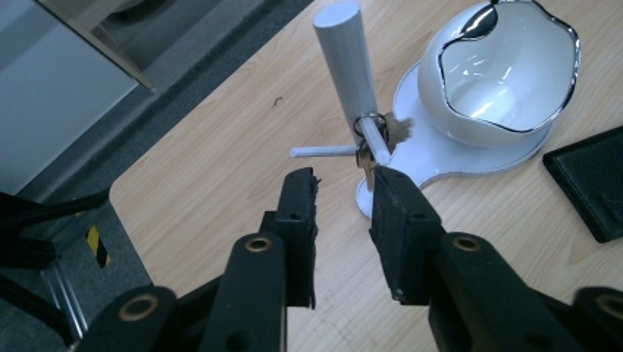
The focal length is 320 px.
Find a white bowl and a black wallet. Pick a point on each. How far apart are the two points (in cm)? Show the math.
White bowl: at (500, 63), depth ≈ 34.7 cm
Black wallet: at (585, 165), depth ≈ 30.3 cm
Gap in the image plane ≈ 12.6 cm
Depth gap = 34.7 − 30.3 = 4.4 cm
Total distance = √(gap in the image plane² + depth gap²) = √(12.6² + 4.4²) = 13.3 cm
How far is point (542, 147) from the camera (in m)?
0.333
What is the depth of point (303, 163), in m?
0.402
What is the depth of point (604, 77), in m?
0.342
